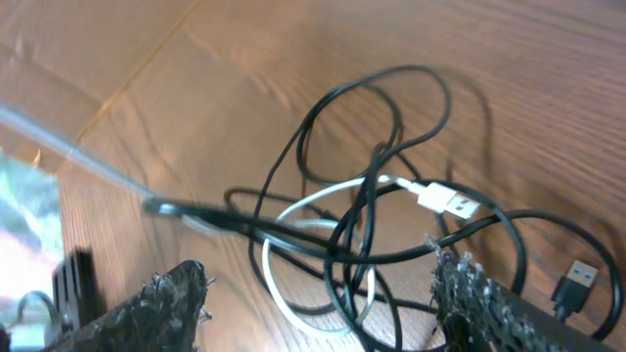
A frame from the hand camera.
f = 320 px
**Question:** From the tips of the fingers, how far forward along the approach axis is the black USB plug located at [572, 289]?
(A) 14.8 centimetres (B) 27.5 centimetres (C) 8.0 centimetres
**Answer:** C

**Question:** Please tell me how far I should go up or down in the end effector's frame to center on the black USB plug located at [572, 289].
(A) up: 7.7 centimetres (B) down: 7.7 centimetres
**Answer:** B

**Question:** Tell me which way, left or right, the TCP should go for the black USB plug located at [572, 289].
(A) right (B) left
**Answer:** A

